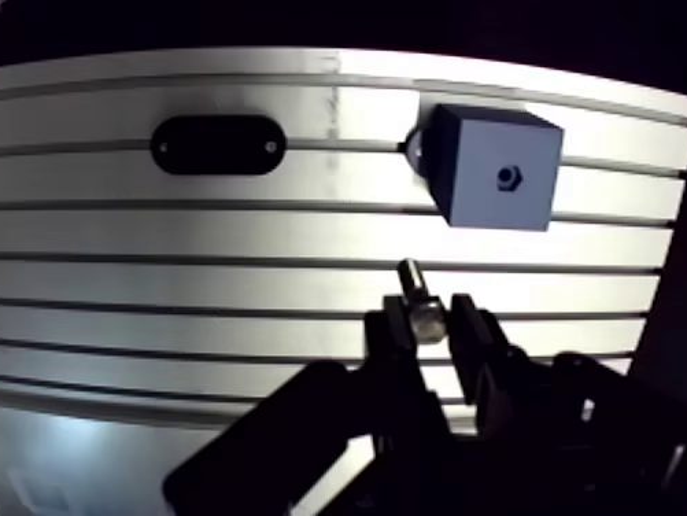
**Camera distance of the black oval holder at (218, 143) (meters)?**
0.373 meters

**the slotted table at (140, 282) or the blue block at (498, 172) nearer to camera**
The blue block

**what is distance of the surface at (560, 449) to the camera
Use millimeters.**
88 millimeters

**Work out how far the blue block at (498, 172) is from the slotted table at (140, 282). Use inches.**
12.1 inches

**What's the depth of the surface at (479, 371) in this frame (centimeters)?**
14.1 centimeters

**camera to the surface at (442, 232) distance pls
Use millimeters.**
429 millimeters

